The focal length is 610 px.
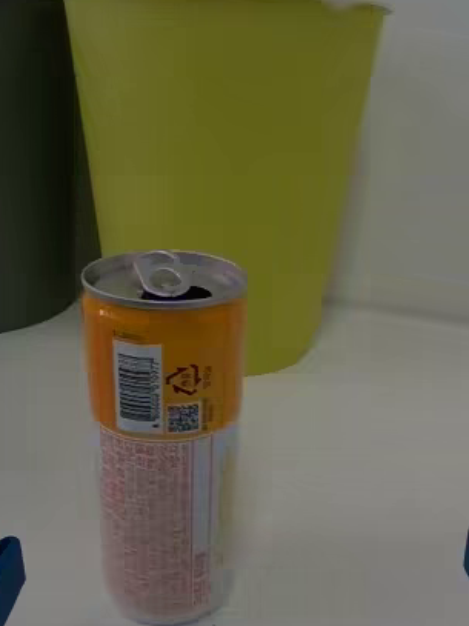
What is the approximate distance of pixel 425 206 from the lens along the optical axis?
512 mm

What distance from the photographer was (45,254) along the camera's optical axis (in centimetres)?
46.9

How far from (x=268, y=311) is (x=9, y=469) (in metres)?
0.185

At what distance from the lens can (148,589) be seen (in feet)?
0.682

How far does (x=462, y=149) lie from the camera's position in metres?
0.491

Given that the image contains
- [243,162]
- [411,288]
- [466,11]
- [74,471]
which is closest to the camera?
[74,471]

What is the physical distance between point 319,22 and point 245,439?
224 millimetres

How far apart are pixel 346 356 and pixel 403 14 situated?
259mm

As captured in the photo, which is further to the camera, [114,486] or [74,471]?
[74,471]

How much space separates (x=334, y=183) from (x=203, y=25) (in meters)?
0.124

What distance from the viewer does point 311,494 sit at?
299 mm

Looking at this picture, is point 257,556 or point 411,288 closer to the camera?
point 257,556

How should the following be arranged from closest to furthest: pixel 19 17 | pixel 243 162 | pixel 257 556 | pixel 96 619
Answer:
pixel 96 619 → pixel 257 556 → pixel 243 162 → pixel 19 17

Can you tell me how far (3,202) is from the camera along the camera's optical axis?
427 millimetres

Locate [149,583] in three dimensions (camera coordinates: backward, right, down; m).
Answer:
(-0.207, -0.030, 0.096)

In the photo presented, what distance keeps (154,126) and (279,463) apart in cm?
19.6

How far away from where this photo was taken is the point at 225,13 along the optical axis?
0.309 m

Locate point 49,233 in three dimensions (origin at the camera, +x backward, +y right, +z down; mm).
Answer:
(-469, -140, -60)

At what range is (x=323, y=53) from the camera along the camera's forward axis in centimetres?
33.3

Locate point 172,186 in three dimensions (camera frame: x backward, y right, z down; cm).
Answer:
(-35.5, -3.5, -7.1)

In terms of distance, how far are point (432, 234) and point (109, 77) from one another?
0.980ft

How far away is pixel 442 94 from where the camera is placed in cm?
48.2

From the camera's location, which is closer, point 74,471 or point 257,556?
point 257,556
